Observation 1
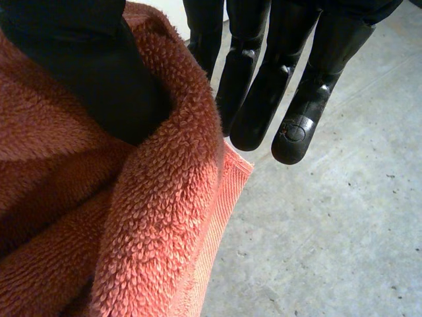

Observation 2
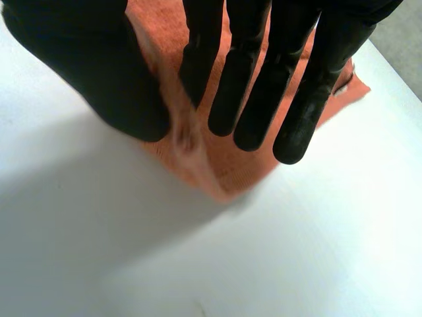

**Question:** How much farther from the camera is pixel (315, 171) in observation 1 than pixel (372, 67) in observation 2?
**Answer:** 28.9 centimeters

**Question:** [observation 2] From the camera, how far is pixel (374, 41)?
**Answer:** about 57.1 centimeters

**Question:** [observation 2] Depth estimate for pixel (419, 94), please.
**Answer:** about 54.6 centimeters

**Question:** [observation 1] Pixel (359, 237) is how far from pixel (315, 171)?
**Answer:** about 21.4 centimeters

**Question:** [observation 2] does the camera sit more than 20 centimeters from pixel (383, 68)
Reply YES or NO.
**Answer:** YES

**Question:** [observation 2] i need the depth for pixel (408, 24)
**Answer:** about 52.6 centimeters

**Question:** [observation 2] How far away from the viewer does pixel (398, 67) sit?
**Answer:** about 55.6 centimeters

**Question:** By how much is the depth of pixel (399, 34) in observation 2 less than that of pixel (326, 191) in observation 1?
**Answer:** 22.8 centimeters

